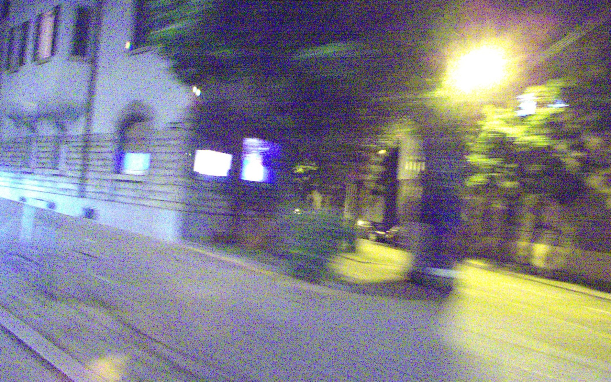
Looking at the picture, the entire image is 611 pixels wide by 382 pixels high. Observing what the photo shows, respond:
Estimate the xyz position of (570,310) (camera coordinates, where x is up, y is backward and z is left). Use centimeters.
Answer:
(-296, -845, -684)

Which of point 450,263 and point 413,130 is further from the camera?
point 450,263

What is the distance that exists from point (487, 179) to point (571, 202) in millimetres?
3937

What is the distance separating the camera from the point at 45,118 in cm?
1233

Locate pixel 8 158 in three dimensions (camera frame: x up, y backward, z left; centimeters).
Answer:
(131, -1473, 1256)

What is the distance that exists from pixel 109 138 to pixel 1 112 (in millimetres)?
8929

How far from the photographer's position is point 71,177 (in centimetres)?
1161

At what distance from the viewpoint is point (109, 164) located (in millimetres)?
10437

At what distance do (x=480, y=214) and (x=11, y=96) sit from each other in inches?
953

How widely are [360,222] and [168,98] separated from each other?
7778 mm

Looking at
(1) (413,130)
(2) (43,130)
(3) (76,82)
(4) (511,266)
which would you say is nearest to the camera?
(1) (413,130)

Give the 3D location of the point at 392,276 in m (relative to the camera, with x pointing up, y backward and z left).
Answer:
(-2.22, -8.99, -2.35)

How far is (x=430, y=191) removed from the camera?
8191mm

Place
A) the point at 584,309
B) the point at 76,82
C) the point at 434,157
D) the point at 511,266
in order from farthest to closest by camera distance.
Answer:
the point at 511,266 → the point at 76,82 → the point at 584,309 → the point at 434,157

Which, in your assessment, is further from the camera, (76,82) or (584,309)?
(76,82)

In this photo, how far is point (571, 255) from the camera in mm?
16135

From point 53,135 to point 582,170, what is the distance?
20349mm

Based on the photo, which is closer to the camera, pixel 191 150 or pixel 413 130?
pixel 413 130

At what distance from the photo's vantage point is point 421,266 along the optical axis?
8197 millimetres

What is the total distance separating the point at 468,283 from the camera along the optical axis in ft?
34.5

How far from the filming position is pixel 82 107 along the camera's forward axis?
37.0 feet

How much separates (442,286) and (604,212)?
1279 centimetres

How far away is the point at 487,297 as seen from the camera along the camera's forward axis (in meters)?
8.10
